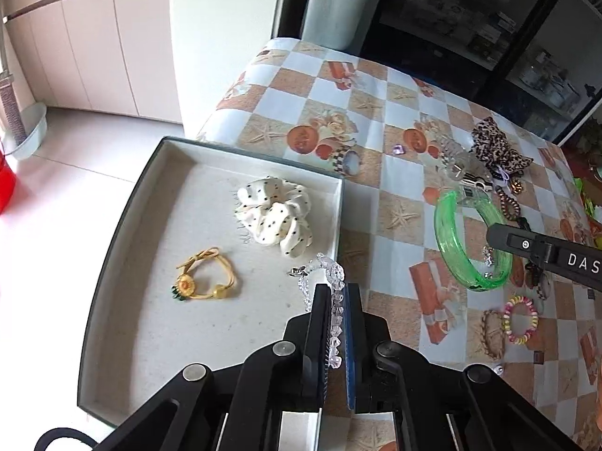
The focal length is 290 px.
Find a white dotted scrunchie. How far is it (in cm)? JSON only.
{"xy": [273, 214], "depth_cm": 26.0}
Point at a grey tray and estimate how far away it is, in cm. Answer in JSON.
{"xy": [148, 189], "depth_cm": 25.8}
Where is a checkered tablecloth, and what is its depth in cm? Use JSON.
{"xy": [381, 160], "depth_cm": 38.9}
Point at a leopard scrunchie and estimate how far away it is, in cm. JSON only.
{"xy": [499, 145], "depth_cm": 42.5}
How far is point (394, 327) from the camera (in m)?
0.28
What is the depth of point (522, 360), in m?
0.29
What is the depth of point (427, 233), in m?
0.35
